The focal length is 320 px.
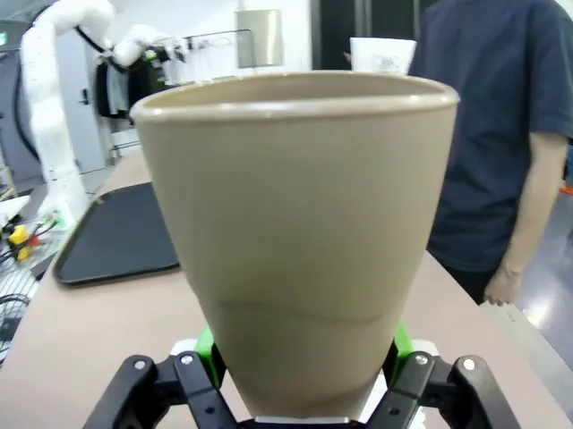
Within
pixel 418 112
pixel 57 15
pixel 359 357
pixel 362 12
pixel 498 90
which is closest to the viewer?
pixel 418 112

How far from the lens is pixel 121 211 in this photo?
59.7cm

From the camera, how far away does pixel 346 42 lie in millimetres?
4068

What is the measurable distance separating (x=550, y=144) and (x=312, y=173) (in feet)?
1.79

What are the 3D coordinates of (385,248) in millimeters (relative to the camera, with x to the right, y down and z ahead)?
(20, 5, 63)

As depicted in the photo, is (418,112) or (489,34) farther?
(489,34)

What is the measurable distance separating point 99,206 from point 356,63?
290.6 cm

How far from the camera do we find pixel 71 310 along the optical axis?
0.36m

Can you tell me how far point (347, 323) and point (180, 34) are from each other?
14.613 feet

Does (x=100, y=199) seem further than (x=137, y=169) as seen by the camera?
No

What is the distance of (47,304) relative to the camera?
1.191 ft

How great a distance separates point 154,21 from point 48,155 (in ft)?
12.17

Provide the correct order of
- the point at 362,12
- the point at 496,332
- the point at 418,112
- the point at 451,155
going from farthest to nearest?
1. the point at 362,12
2. the point at 451,155
3. the point at 496,332
4. the point at 418,112

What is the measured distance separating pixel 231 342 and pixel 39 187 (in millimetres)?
4988

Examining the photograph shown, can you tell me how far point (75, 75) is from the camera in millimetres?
3067

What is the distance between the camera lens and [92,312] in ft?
1.16

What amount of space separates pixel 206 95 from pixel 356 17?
16.220 ft

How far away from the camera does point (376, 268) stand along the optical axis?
6.6 cm

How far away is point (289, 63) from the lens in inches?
158.65

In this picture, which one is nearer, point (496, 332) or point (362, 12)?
point (496, 332)

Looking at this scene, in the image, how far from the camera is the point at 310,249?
0.197 feet

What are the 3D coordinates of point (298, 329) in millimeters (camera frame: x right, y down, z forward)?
(3, 25, 75)

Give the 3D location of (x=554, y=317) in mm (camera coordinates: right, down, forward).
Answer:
(1421, 494, 1229)
